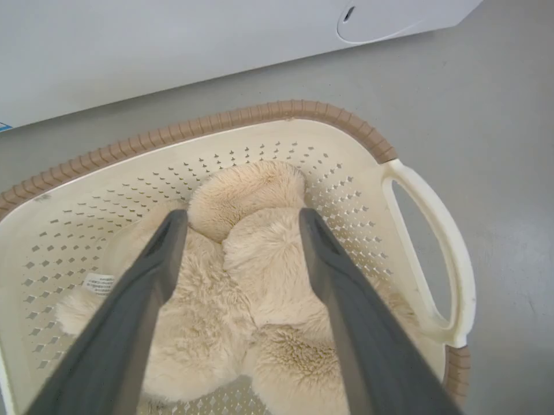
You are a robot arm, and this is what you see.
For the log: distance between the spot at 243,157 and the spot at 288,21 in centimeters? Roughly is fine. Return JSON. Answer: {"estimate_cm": 14}
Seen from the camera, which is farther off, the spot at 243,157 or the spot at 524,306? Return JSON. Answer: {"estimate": "spot at 524,306"}
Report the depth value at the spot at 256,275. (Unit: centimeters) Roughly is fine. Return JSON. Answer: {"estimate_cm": 22}
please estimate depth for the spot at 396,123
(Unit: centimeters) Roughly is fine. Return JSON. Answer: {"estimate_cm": 35}
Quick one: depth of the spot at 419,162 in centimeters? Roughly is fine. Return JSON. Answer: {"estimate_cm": 35}
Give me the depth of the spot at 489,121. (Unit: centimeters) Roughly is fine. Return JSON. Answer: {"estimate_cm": 36}
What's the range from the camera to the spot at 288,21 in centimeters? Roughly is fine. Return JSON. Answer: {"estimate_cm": 26}
